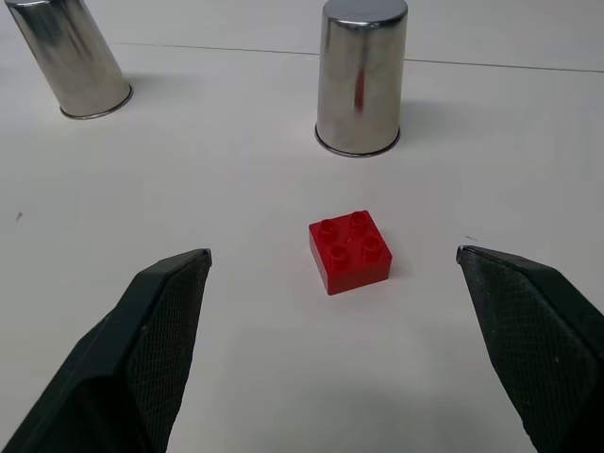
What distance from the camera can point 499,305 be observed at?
83 mm

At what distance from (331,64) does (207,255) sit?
0.17 metres

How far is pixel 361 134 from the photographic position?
246 mm

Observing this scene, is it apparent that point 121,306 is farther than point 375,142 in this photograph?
No

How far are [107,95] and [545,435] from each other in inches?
13.32

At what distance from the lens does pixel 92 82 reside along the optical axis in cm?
28.8

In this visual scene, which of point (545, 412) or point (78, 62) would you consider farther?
point (78, 62)

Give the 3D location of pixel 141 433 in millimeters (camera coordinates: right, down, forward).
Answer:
(-26, 35, 61)

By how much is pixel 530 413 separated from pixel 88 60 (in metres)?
0.33

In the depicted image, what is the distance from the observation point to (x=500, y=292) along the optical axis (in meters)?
0.08

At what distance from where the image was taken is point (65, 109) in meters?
0.30

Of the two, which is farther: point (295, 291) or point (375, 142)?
point (375, 142)

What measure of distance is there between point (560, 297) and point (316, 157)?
0.20 m

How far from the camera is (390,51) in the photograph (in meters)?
0.22

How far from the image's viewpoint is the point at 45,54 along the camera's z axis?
10.43 inches

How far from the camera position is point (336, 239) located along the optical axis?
181mm

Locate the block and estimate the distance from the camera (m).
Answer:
[351, 250], 0.176 m

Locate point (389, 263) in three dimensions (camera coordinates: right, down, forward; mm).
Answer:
(43, 18, 174)
